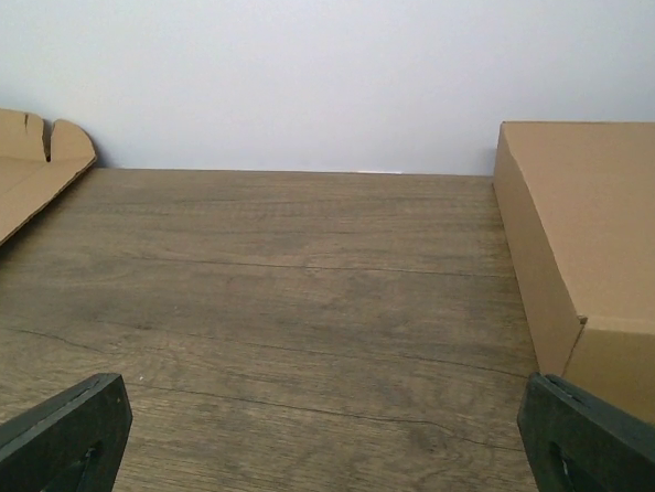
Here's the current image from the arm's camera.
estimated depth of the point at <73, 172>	48 cm
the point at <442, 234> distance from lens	36 cm
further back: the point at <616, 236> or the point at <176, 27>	the point at <176, 27>
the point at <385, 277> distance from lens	32 cm
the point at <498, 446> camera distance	21 cm
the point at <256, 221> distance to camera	39 cm
